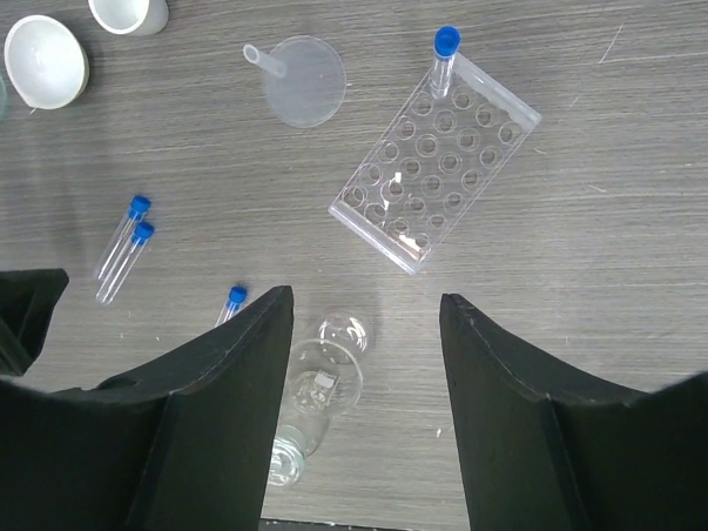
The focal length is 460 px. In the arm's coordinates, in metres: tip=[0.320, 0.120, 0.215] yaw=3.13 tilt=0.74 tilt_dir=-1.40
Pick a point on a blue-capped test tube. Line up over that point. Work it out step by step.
Blue-capped test tube: at (140, 204)
Spot straight below the gripper: (412, 232)
Error right in the picture ~ -0.215 m
Error up in the picture ~ 0.019 m
Picture right, in the arm's axes = (cos(yaw), sin(yaw)) = (cos(3.13), sin(3.13)) = (-1.000, 0.012)
Picture up, in the arm's axes = (-sin(yaw), cos(yaw)) = (-0.012, -1.000)
Move = error right * picture right + error up * picture up = -0.215 * (-1.000, 0.012) + 0.019 * (-0.012, -1.000) = (0.215, -0.022) m
New position = tip + move = (0.320, 0.120) + (0.215, -0.022) = (0.535, 0.098) m
Length of the move = sqrt(0.215**2 + (-0.022)**2) = 0.216 m
Lined up before moving (within 0.02 m)? 0.216 >= 0.02, so no
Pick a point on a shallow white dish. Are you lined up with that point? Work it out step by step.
Shallow white dish: at (46, 60)
Spot straight below the gripper: (412, 232)
Error right in the picture ~ -0.278 m
Error up in the picture ~ 0.128 m
Picture right, in the arm's axes = (cos(yaw), sin(yaw)) = (cos(3.13), sin(3.13)) = (-1.000, 0.012)
Picture up, in the arm's axes = (-sin(yaw), cos(yaw)) = (-0.012, -1.000)
Move = error right * picture right + error up * picture up = -0.278 * (-1.000, 0.012) + 0.128 * (-0.012, -1.000) = (0.276, -0.131) m
New position = tip + move = (0.320, 0.120) + (0.276, -0.131) = (0.596, -0.011) m
Length of the move = sqrt(0.276**2 + (-0.131)**2) = 0.306 m
Lined up (within 0.02 m)? 0.306 >= 0.02, so no
